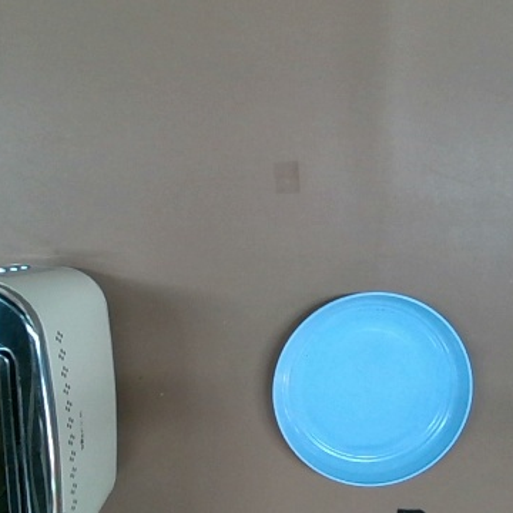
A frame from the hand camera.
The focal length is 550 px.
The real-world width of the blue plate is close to 8 inches.
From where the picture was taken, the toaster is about 17 inches away.
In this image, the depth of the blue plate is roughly 22 inches.
